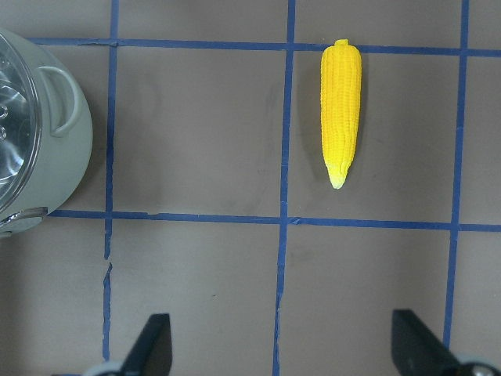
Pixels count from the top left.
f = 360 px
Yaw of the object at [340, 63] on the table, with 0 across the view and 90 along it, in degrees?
90 deg
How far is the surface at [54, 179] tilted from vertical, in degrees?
2 deg
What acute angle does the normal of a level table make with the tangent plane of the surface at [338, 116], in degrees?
78 deg
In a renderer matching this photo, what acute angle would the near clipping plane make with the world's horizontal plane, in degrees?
3 deg
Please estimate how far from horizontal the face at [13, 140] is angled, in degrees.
14 deg
